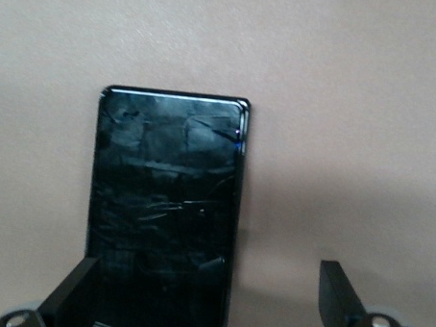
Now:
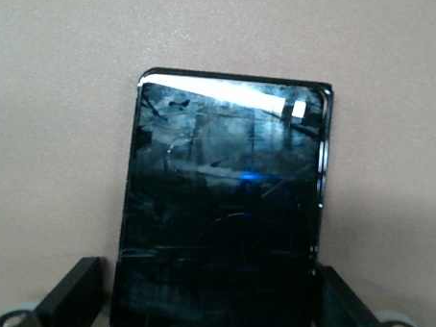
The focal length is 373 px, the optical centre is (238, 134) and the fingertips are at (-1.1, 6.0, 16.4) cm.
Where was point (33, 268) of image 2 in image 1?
[22, 241]
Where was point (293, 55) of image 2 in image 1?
[219, 72]
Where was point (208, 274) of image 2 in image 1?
[153, 244]
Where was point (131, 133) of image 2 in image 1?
[94, 135]
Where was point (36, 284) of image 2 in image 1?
[25, 253]
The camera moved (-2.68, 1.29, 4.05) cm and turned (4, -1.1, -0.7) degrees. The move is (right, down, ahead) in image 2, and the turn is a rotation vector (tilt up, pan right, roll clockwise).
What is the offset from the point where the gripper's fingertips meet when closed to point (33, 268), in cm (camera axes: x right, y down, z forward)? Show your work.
Match in image 1: (22, 241)
Lens distortion: small
With the camera's turn undone = (22, 241) rotated by (-4, 1.1, 0.7) degrees = (25, 266)
Disparity in x = 25 - 33 = -8 px, too small to triangulate
Estimated depth: about 14.9 cm
Right of the camera = (x - centre x) * depth / focal length = (33 - 238) * 14.9 / 373 = -8.2 cm
Down from the camera = (y - centre y) * depth / focal length = (268 - 134) * 14.9 / 373 = 5.4 cm
Offset = (right, down, depth) - fingertips = (-8.2, 5.4, 14.9) - (-1.1, 6.0, 16.4) = (-7.1, -0.6, -1.5) cm
Between the fingers? no
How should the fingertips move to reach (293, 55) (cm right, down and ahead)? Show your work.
Match in image 1: (219, 72)
Lens distortion: small
With the camera's turn undone = (219, 72) rotated by (-4, 1.1, 0.7) degrees = (227, 98)
Disparity in x = 227 - 293 = -66 px
Pixels from centre = 227 - 238 = -11 px
Depth = (focal length * move right - pixels from centre * move ahead) / disparity = (373 * (-2.68) - (-11) * 4.05) / (-66) = (-999.64 - (-44.55)) / (-66) = -955.09 / (-66) = 14.5 cm
Right of the camera = (x - centre x) * depth / focal length = (293 - 238) * 14.5 / 373 = 2.1 cm
Down from the camera = (y - centre y) * depth / focal length = (55 - 134) * 14.5 / 373 = -3.1 cm
Offset = (right, down, depth) - fingertips = (2.1, -3.1, 14.5) - (-1.1, 6.0, 16.4) = (3.2, -9.1, -1.9) cm
Between the fingers? no
